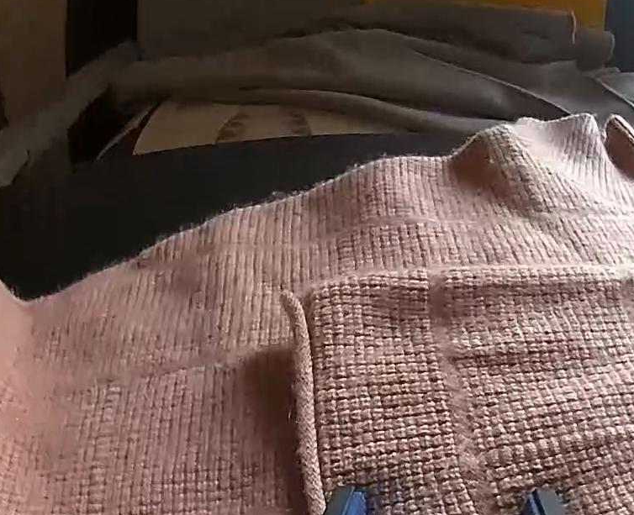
### Distance, the pink knit sweater near 623,368 to the point at 434,368? Answer in a sentence.
They're about 57 millimeters apart.

### Estimate depth: the pink knit sweater near 623,368. Answer in a sentence.
The pink knit sweater near 623,368 sits about 130 millimeters away.

### Could you estimate how far the point at 434,368 is from the camera? Answer in a sentence.
Its depth is about 141 millimeters.

### i need the depth for the point at 195,23
Tell me briefly.
694 millimeters or so.

### Which one is more distant from the lens: the point at 291,367 or the point at 287,259? Answer in a sentence.
The point at 287,259, it's more distant.

